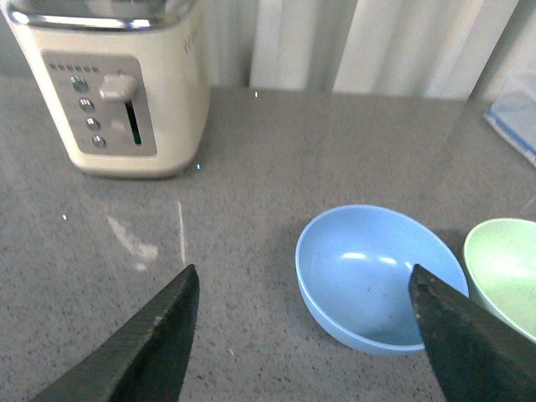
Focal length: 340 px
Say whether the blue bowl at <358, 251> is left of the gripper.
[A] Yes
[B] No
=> B
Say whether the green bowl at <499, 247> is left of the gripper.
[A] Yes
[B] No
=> B
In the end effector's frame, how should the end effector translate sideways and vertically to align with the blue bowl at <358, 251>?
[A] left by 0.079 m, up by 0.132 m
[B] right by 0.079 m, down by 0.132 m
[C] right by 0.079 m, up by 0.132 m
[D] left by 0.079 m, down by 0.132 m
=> B
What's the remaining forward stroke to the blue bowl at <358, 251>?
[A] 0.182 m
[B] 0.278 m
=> A
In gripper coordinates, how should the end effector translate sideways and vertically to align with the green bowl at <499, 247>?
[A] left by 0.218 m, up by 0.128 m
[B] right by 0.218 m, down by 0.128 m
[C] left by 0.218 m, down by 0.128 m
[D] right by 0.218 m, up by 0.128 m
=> B
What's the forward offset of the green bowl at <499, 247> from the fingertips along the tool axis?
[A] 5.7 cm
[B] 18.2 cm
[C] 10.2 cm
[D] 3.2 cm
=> B
